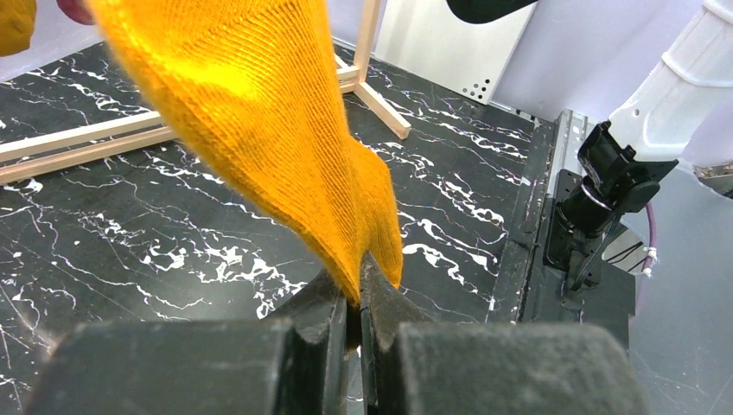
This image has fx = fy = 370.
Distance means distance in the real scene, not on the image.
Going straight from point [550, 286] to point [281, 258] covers 31.9 cm.
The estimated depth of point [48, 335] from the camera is 32.0 cm.
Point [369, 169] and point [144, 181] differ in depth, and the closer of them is point [369, 169].
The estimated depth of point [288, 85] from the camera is 8.8 cm.
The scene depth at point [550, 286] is 44.7 cm.
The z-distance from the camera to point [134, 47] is 6.2 cm.
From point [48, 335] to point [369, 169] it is 35.2 cm.
